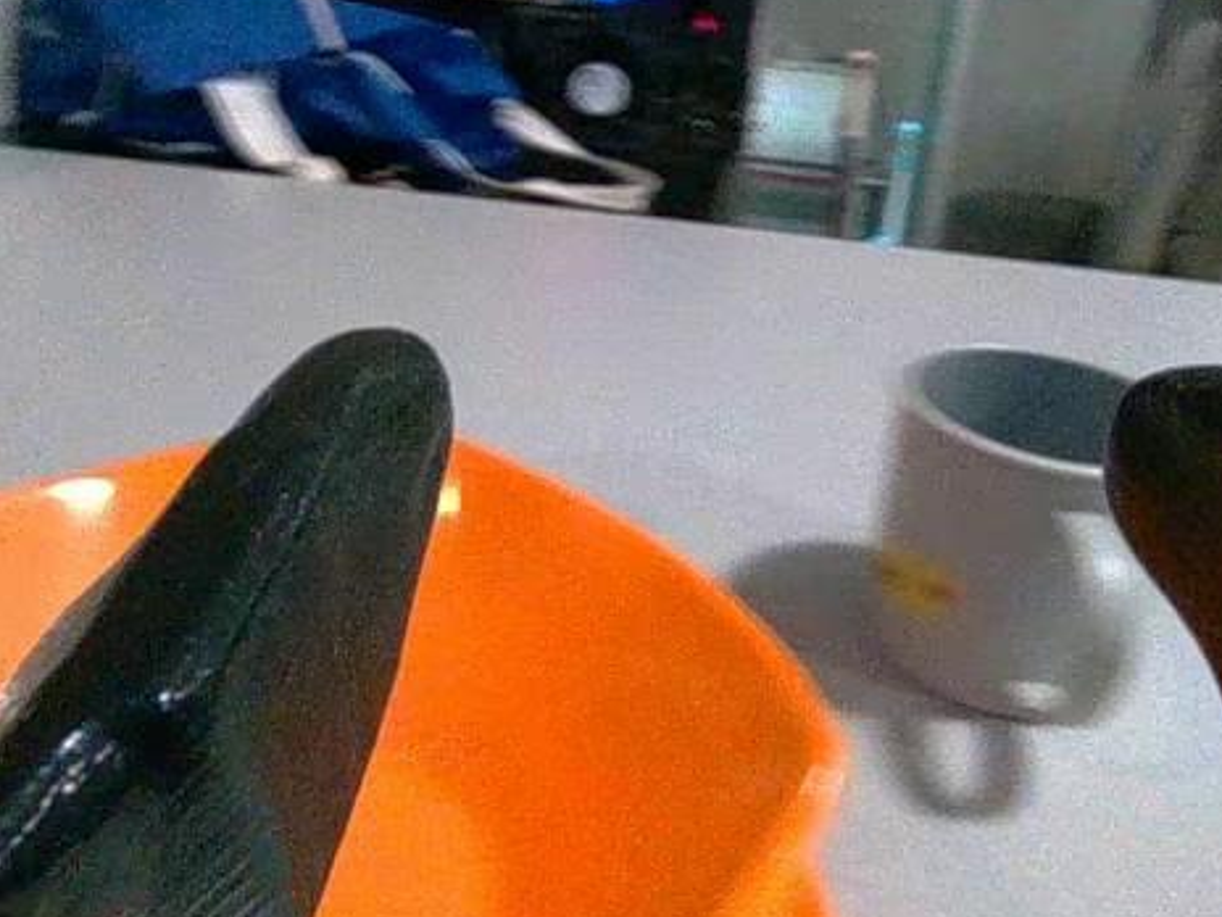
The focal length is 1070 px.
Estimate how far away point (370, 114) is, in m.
0.845
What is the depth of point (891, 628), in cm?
29.9
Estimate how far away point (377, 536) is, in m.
0.080
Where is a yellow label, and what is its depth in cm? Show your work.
Pixel: (909, 578)
Edges: (884, 551), (945, 612)
Size in the image = √((945 - 884)² + (612 - 551)²) = 86 px
True size ≈ 2.4 cm
Depth = focal length × true size / size in the image = 1070 × 2.4 / 86 = 29.9 cm
